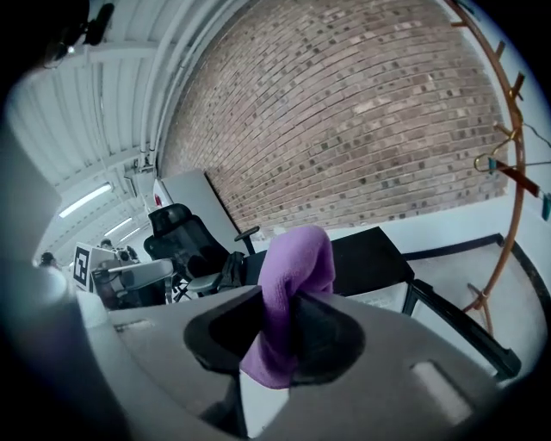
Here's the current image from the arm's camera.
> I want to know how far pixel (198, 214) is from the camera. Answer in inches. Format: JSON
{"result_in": 49}
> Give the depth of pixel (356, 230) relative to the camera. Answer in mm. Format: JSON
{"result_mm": 877}
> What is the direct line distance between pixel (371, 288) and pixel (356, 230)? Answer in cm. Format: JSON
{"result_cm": 63}
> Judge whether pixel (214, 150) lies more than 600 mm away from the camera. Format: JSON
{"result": true}
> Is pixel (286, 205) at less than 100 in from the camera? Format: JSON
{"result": true}
